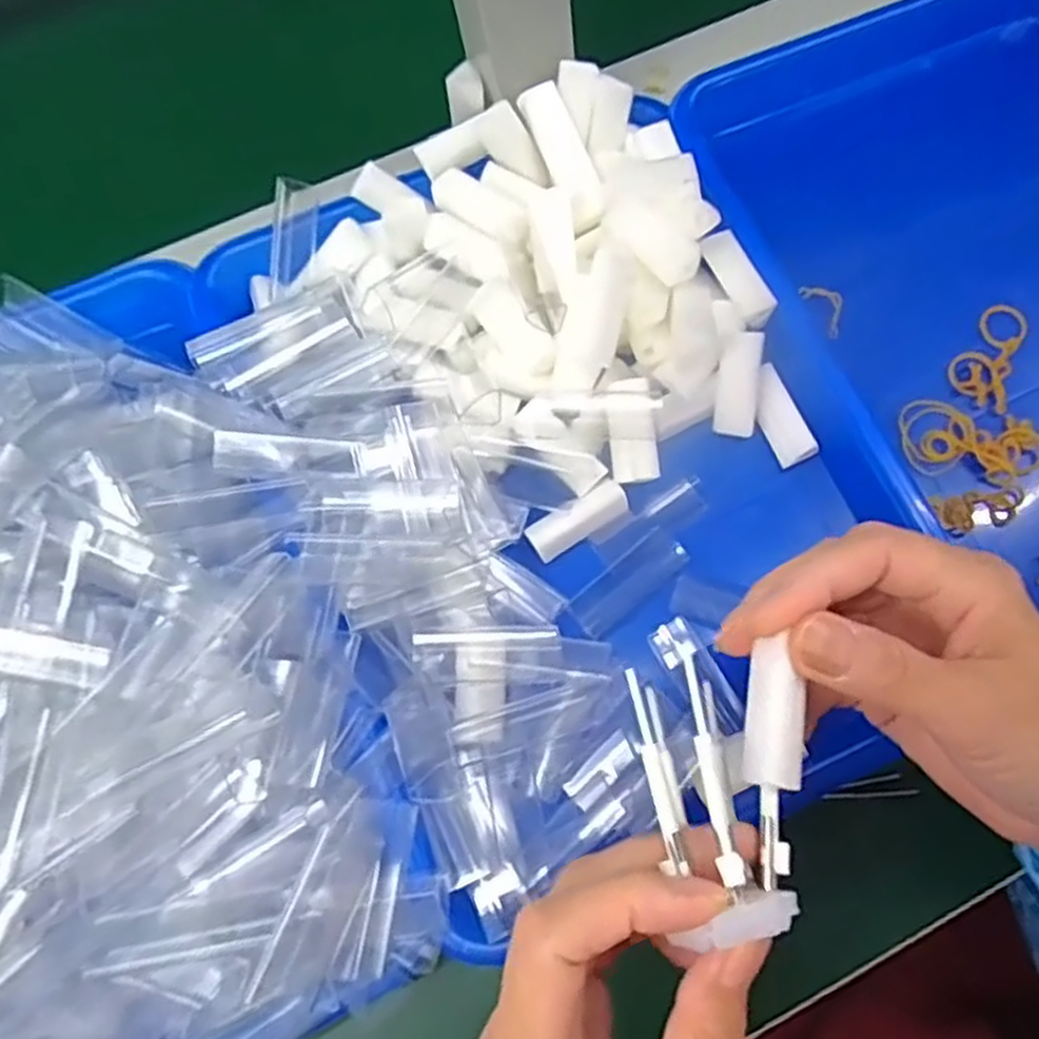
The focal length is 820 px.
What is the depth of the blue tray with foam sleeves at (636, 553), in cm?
35.2
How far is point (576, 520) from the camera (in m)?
0.353
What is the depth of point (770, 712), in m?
0.239
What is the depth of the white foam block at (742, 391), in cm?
36.9
